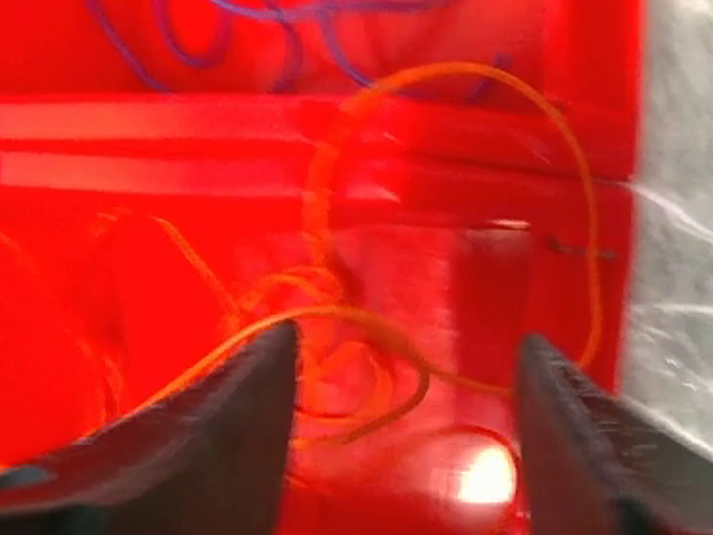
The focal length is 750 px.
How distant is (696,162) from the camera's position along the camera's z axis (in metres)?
0.190

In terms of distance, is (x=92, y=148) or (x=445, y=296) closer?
(x=92, y=148)

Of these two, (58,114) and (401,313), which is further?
(401,313)

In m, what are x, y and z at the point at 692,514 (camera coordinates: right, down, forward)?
(0.029, 0.021, 0.061)

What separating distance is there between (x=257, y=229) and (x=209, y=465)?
0.152 metres

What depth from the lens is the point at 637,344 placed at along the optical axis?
19.7 centimetres

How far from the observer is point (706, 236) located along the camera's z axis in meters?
0.189

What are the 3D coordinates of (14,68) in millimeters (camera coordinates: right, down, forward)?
(-94, -55, 217)

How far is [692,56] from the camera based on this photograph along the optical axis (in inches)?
7.48

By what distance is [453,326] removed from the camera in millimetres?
216

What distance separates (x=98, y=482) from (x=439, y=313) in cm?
14.8

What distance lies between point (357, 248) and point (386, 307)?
20 millimetres

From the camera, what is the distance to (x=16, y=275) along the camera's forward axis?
222 mm

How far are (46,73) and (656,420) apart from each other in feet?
0.652

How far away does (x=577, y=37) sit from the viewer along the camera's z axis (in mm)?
160

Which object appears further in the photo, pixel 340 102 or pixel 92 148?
pixel 92 148

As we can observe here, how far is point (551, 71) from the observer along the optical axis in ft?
0.524

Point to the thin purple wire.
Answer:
[286,18]

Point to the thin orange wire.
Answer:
(313, 302)
